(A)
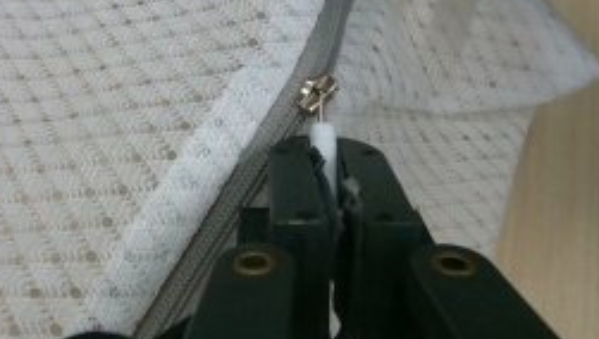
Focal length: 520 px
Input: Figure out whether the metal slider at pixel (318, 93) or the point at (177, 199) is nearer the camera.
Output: the point at (177, 199)
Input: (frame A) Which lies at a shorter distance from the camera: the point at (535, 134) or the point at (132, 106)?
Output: the point at (132, 106)
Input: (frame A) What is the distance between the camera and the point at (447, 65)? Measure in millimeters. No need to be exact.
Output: 196 mm
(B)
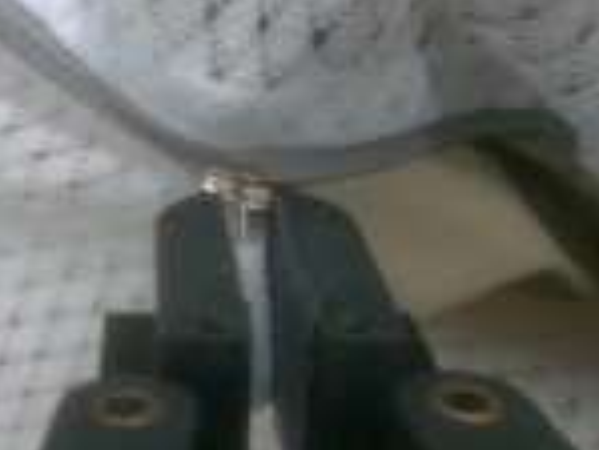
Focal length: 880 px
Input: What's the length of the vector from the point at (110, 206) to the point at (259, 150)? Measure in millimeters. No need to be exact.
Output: 33 mm
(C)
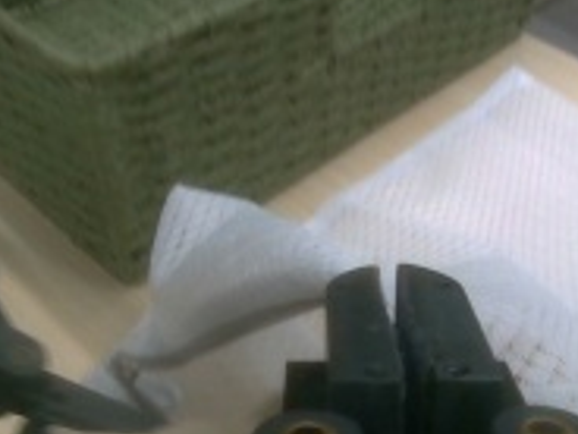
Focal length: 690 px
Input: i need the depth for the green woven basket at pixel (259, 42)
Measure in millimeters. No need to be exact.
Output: 315 mm
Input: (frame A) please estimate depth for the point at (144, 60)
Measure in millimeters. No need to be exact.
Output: 154 mm
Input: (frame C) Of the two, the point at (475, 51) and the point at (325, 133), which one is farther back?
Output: the point at (475, 51)
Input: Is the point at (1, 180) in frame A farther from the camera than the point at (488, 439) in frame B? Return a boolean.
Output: true
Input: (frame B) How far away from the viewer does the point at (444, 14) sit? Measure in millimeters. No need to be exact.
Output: 114 mm
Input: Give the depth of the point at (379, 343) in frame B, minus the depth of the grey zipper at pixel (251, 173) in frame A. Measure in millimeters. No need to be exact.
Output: -46 mm
